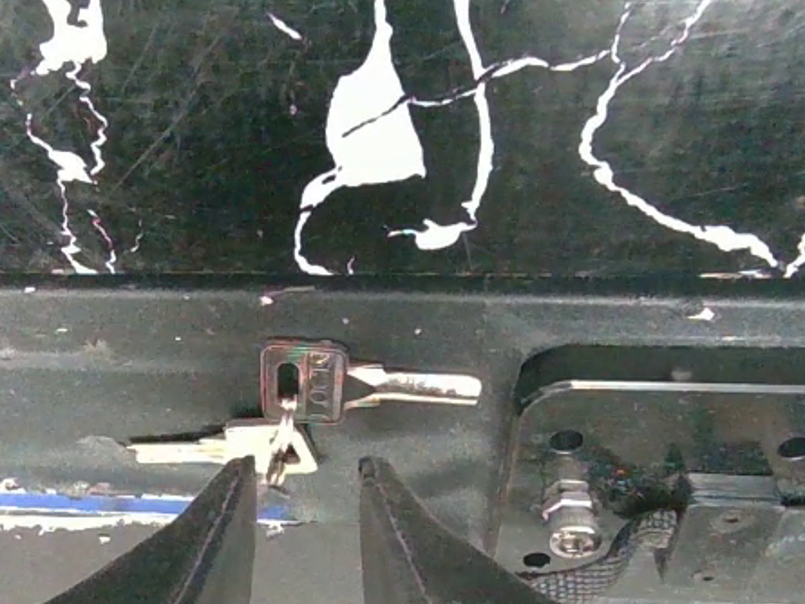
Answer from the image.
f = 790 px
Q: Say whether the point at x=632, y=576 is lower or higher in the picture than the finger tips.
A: lower
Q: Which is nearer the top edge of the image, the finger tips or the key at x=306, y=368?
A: the key at x=306, y=368
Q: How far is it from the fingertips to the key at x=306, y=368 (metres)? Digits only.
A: 0.021
